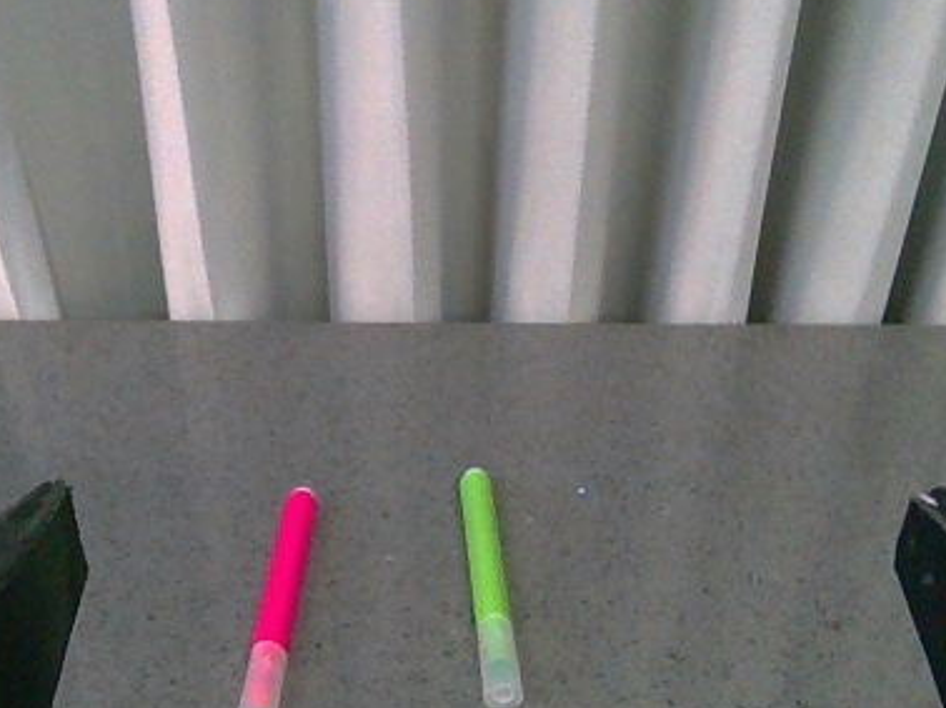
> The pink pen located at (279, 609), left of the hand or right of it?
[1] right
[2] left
[2]
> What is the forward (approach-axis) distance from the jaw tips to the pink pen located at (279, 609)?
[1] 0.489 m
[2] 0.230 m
[2]
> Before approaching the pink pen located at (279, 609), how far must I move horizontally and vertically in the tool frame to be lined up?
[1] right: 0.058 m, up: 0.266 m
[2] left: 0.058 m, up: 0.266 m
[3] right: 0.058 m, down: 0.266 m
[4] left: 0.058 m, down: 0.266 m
[4]
